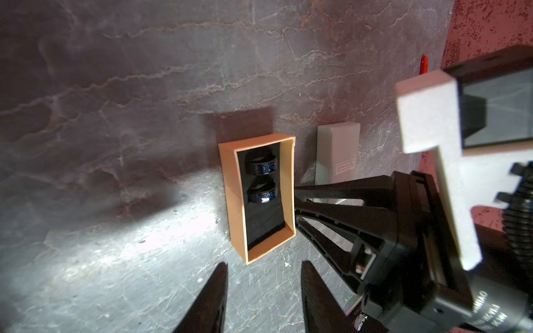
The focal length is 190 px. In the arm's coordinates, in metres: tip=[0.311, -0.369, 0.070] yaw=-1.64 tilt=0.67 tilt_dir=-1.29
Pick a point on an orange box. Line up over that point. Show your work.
Orange box: pixel (228, 148)
Spot straight below the gripper: (219, 221)
Offset right in the image ≈ 0.002 m
Offset up in the image ≈ 0.053 m
Image right, in the arm's axes = (cos(yaw), sin(yaw)) = (cos(-1.64), sin(-1.64)) = (-0.069, -0.998)
Image up, in the arm's axes = (-sin(yaw), cos(yaw)) = (0.998, -0.069)
Move = offset right × image right + offset up × image up = 0.002 × (-0.069, -0.998) + 0.053 × (0.998, -0.069) = (0.053, -0.006) m
Target = tip + move = (0.311, -0.369) + (0.053, -0.006) = (0.364, -0.375) m
Length of the move = √(0.053² + (-0.006)²) = 0.053 m
Already lined up (within 0.02 m)? 0.053 ≥ 0.02, so no
